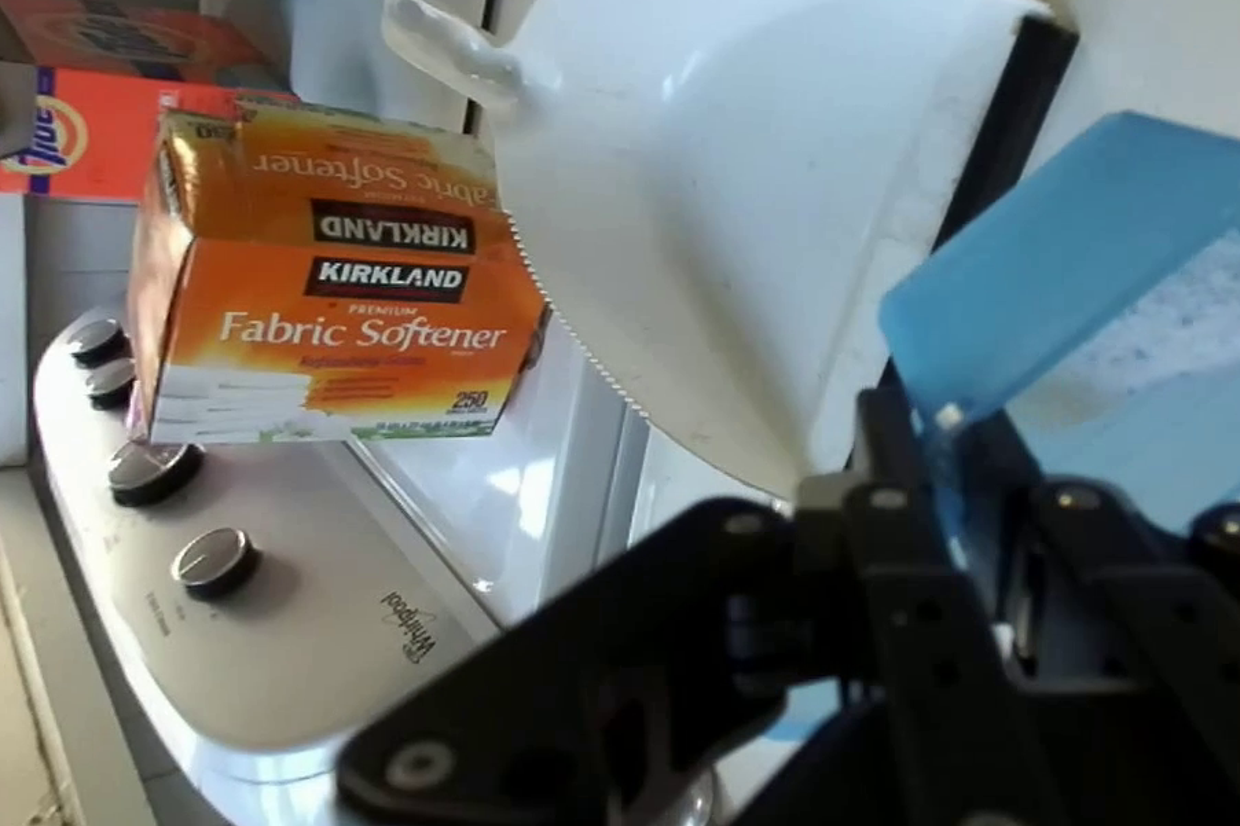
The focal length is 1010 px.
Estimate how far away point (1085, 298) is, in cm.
15.0
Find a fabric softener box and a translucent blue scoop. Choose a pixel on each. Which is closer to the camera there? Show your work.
Fabric softener box: pixel (333, 319), depth ≈ 48.7 cm
Translucent blue scoop: pixel (1049, 249), depth ≈ 16.1 cm
Depths: 16.1 < 48.7
Closer: translucent blue scoop
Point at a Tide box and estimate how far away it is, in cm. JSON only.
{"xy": [114, 113], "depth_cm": 72.3}
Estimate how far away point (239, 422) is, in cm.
50.1
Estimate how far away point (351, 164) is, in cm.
48.8
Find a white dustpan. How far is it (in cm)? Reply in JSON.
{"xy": [732, 154], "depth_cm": 43.9}
